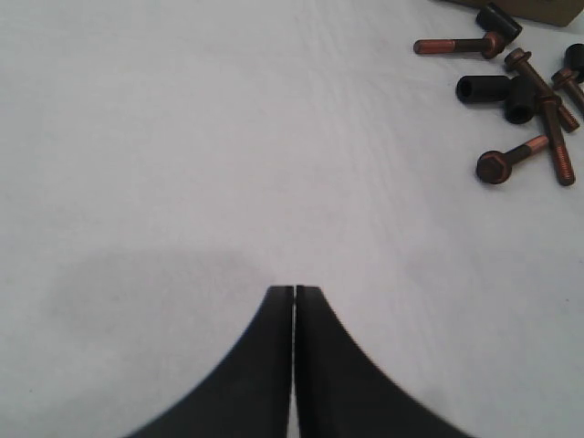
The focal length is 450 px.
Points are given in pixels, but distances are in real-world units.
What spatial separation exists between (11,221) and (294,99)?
15.9cm

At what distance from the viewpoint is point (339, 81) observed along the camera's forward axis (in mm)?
290

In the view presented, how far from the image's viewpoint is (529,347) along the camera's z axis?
222 mm

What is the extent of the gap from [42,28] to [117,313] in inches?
6.62

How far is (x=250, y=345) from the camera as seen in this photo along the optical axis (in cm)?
8.6

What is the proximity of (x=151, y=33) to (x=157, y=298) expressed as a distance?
0.16 metres

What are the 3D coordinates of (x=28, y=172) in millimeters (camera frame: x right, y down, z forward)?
(-116, -12, 200)

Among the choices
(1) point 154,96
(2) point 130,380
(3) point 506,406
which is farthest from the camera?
(1) point 154,96

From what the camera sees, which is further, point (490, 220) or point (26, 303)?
point (490, 220)

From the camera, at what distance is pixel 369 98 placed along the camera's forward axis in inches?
11.40

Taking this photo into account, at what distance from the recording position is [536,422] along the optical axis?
202 millimetres

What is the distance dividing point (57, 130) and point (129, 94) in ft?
0.14

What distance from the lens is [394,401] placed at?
0.07 meters

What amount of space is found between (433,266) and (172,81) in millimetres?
173

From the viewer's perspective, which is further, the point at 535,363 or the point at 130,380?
the point at 535,363

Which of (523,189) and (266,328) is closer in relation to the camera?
(266,328)

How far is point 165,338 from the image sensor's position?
178mm

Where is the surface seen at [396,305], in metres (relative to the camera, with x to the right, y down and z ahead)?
(0.049, 0.050, 0.214)

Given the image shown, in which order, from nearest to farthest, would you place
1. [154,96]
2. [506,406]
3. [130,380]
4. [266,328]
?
1. [266,328]
2. [130,380]
3. [506,406]
4. [154,96]

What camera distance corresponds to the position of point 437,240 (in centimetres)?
24.2

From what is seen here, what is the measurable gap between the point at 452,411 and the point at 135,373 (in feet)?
0.43

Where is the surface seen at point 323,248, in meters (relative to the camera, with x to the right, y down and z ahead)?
(0.015, 0.024, 0.220)

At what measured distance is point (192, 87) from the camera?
253mm
